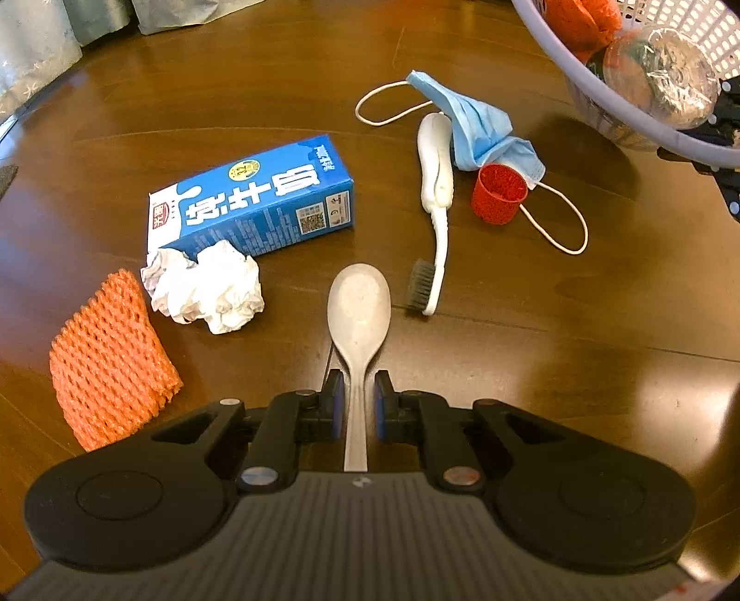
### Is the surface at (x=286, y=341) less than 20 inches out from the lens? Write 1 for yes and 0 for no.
1

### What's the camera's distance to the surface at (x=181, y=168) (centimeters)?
roughly 24.0 centimeters

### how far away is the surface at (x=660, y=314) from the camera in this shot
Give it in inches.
roughly 7.4 inches

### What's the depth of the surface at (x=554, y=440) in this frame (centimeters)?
roughly 6.9 centimeters

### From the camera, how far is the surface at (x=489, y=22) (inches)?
roughly 16.0 inches

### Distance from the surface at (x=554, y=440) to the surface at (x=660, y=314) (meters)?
roughly 0.213 meters

